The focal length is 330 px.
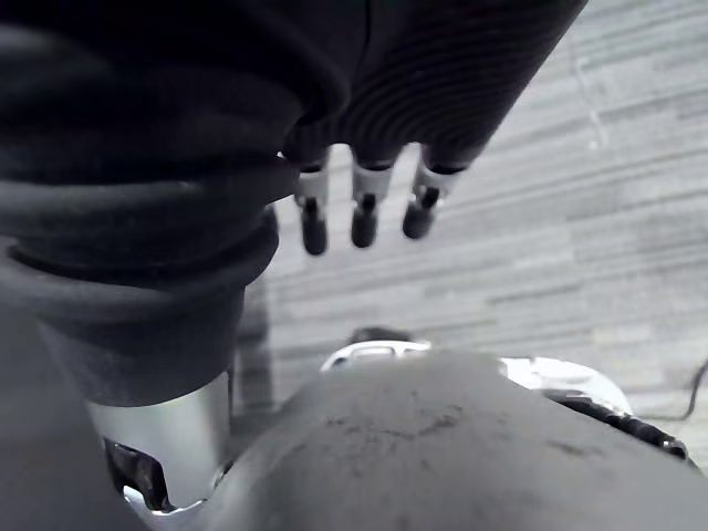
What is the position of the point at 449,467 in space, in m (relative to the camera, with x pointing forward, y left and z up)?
(0.104, -0.032, -0.059)

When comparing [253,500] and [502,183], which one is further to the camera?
[502,183]

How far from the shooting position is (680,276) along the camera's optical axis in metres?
0.500

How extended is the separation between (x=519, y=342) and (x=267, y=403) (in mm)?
467

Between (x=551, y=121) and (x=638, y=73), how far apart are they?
0.512 feet

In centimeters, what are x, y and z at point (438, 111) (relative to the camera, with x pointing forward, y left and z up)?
(7.5, -2.1, 3.7)

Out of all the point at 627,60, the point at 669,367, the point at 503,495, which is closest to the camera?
the point at 503,495

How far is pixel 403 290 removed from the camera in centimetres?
60.9

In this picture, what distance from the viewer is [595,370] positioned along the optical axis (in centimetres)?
51.5

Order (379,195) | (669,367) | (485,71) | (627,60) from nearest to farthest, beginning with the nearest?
(485,71), (379,195), (669,367), (627,60)

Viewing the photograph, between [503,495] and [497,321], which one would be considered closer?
[503,495]

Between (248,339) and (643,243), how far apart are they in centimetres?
70.3

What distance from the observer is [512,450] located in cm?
11.0

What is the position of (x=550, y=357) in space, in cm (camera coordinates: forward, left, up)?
(53.6, -32.8, -12.8)

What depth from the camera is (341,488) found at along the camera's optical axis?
100mm

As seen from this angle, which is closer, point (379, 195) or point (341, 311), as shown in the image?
point (379, 195)

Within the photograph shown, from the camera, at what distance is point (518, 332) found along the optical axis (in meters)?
0.554

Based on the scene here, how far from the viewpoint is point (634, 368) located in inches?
19.69

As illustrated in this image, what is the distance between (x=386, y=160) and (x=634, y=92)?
706 mm

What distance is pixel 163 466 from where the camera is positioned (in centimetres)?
8.3

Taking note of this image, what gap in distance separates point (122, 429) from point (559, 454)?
12.7cm

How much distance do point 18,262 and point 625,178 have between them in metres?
0.720

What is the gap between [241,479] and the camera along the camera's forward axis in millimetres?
89
